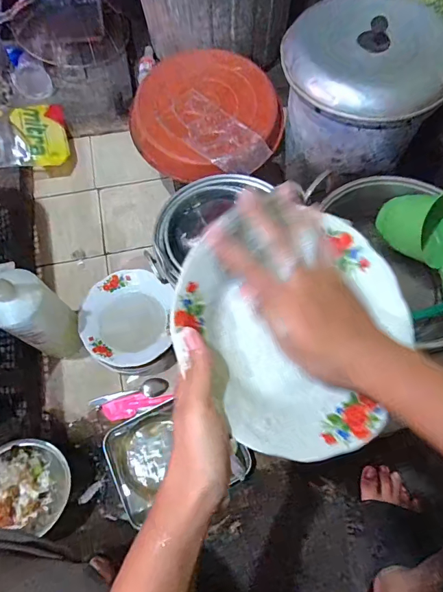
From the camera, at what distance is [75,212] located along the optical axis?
3.315ft

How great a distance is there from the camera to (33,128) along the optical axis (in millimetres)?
1003

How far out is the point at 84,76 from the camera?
3.660ft

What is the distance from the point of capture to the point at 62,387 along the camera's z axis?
0.85 m

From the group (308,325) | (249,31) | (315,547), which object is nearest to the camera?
(308,325)

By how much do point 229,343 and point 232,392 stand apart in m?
0.04

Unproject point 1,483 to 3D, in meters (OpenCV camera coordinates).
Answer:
(-0.391, 0.331, 0.709)

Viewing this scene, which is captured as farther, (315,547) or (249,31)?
(249,31)

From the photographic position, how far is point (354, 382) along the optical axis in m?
0.32

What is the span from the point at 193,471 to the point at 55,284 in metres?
0.78

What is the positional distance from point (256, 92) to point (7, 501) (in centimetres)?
93.4

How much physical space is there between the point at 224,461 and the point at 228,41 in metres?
1.04

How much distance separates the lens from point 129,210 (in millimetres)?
1008

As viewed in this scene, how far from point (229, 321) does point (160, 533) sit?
165 millimetres

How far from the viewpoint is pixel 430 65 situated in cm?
68.7

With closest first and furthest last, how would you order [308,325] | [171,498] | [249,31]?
[171,498]
[308,325]
[249,31]

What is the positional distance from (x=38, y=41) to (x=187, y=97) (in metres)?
0.51

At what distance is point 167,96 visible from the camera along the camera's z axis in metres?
0.87

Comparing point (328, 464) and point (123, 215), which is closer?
point (328, 464)

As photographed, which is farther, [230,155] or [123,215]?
[123,215]

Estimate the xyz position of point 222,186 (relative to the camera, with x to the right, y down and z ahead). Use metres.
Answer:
(0.002, -0.219, 0.799)

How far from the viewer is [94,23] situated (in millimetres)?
1076

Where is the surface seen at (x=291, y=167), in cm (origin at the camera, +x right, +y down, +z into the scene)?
(16.3, -29.8, 92.5)
